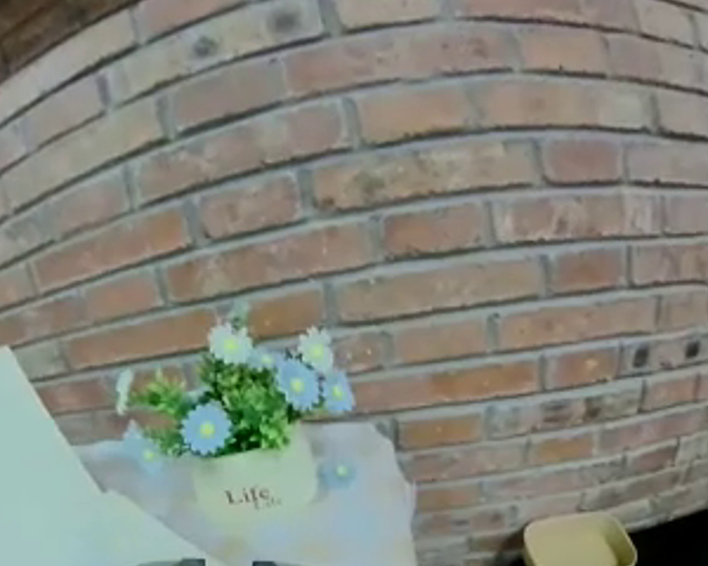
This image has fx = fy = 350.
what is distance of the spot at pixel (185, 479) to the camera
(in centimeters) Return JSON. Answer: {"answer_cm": 33.5}
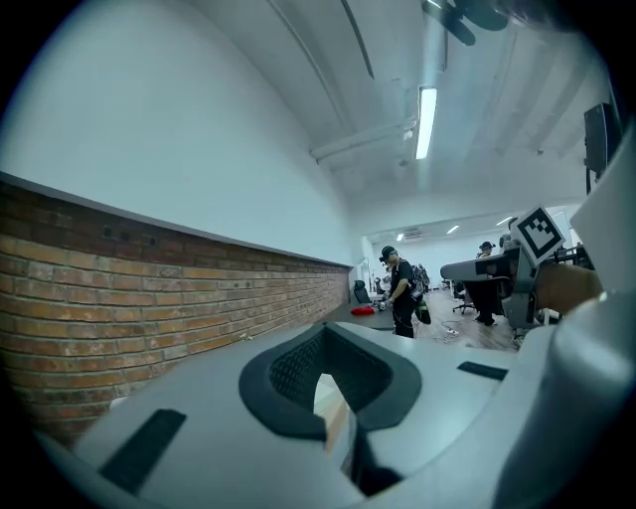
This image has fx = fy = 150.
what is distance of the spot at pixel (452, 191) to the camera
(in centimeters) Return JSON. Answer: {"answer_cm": 239.6}
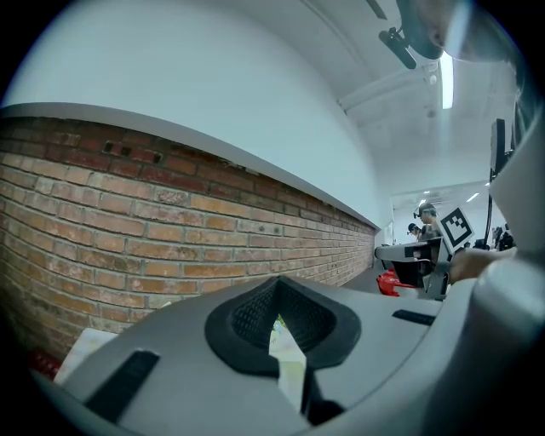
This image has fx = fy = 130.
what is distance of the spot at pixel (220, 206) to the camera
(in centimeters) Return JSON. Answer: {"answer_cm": 45.4}
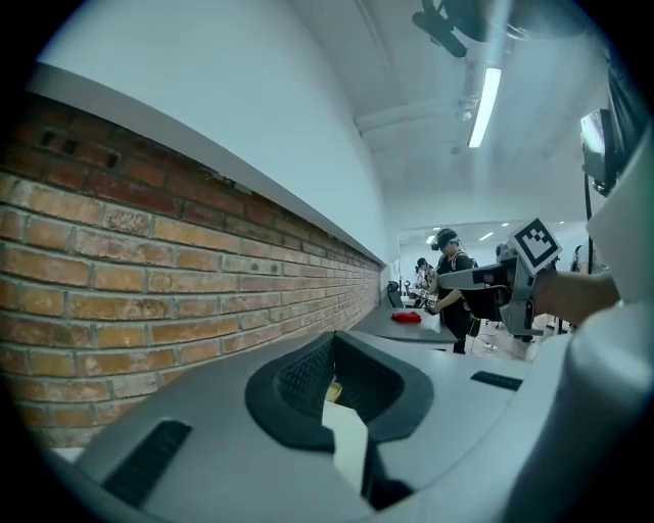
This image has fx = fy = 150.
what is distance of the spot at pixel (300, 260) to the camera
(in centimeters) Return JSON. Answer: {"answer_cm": 70.1}
